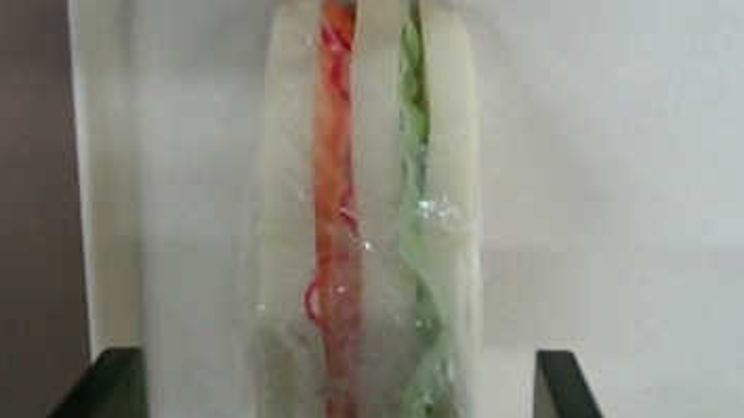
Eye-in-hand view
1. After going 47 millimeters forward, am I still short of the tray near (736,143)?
Yes
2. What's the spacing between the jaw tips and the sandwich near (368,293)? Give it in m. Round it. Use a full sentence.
From the end effector fingertips to the sandwich near (368,293) it is 0.02 meters.
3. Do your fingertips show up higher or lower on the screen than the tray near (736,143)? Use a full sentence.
The fingertips are lower in the frame.
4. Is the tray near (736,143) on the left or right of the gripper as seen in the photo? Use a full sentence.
For alignment with the tray near (736,143), the direction of travel is right.
